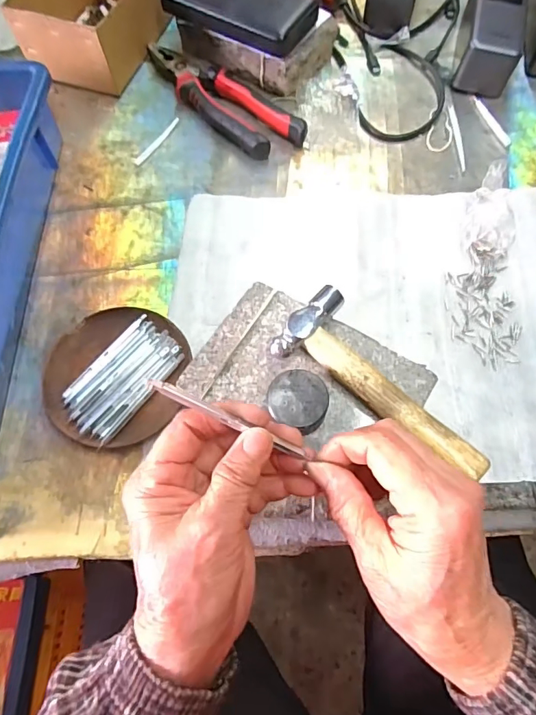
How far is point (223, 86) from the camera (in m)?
0.480
